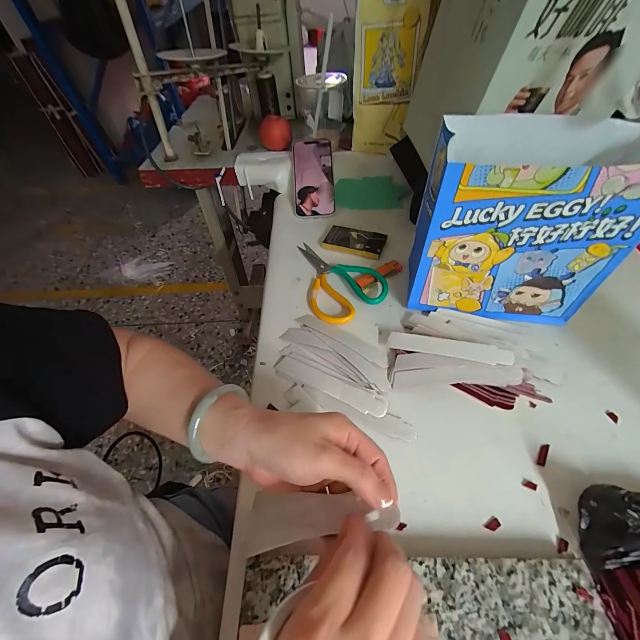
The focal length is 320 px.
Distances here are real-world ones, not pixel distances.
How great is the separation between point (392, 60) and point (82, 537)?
0.65 meters

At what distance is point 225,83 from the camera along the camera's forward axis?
2.292ft

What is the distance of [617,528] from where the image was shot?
261 millimetres

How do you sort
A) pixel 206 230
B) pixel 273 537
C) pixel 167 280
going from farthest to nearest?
pixel 206 230, pixel 167 280, pixel 273 537

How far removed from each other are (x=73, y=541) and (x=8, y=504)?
0.127 feet

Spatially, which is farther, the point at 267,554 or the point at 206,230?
the point at 206,230

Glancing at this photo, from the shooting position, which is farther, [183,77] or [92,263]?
[92,263]

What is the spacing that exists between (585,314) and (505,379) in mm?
184

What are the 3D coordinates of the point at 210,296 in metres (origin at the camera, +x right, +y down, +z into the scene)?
(-0.522, -0.111, 1.519)

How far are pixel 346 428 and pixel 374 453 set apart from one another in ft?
0.10

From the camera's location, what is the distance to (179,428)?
0.962 ft

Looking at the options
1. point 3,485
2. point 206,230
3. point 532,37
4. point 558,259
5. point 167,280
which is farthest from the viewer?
point 206,230

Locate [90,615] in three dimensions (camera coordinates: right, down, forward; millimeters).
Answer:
(-122, 157, 169)

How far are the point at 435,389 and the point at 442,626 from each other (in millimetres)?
201

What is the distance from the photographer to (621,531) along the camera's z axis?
259 mm

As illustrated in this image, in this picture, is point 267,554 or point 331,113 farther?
point 331,113

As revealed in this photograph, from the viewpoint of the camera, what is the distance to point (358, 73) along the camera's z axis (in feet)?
1.59

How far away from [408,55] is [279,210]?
316 mm

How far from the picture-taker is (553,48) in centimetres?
30.7

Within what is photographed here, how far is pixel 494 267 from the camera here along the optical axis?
0.38 metres

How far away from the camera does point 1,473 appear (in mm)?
174

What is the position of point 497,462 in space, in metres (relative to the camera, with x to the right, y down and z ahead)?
(0.182, 0.146, 0.325)

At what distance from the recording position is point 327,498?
250mm
